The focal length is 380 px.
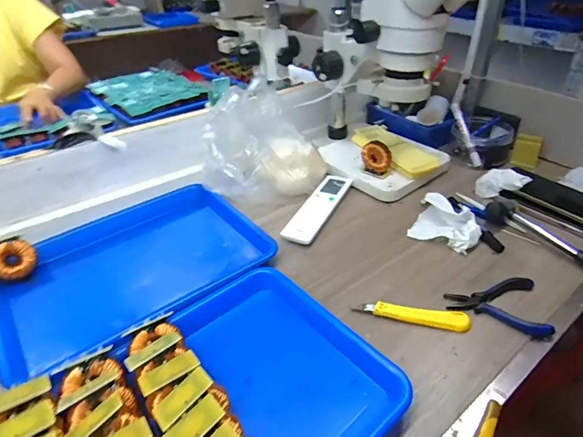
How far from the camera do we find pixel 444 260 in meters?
0.54

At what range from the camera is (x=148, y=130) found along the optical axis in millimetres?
640

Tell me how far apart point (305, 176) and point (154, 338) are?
1.196 ft

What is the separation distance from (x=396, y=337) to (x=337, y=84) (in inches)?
19.01

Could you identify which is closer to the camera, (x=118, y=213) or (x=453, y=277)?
(x=453, y=277)

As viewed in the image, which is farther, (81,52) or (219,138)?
(81,52)

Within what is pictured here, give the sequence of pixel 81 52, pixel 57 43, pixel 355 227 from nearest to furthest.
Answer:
pixel 355 227 < pixel 57 43 < pixel 81 52

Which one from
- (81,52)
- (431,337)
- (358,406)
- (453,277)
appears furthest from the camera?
(81,52)

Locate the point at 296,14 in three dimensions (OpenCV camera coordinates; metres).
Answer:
(0.034, -1.223, 2.293)

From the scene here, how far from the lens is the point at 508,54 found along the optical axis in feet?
3.92

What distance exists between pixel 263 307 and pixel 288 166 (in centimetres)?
25.4

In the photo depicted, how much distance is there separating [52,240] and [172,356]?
12.34 inches

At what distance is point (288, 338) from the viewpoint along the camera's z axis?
0.46 m

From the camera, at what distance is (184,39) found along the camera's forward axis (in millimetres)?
2125

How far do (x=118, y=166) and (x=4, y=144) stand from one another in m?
0.36

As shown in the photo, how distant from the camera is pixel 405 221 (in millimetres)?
621

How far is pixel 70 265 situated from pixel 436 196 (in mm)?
567

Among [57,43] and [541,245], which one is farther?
[57,43]

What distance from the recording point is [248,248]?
572 mm

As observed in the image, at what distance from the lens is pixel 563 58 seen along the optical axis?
1.14 m

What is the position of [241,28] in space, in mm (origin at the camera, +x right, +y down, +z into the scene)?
(-103, -405, 824)

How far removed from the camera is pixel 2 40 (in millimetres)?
1061

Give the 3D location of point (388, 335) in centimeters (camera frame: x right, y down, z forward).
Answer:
(11.4, 13.5, 43.8)
